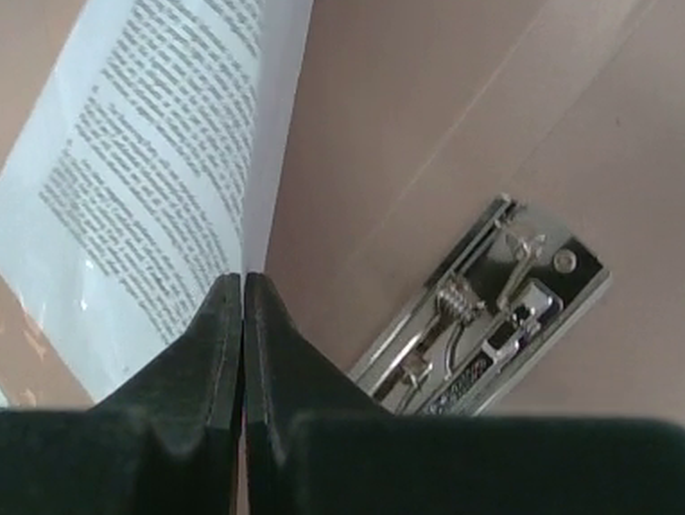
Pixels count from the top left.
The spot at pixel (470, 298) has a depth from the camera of 203mm.
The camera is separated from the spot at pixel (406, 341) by 213mm.
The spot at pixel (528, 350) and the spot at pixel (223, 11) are 140mm apart.
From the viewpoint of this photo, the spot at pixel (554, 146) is 190mm away.
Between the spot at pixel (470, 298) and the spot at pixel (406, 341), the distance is 24mm.
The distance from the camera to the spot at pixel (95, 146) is 262mm.
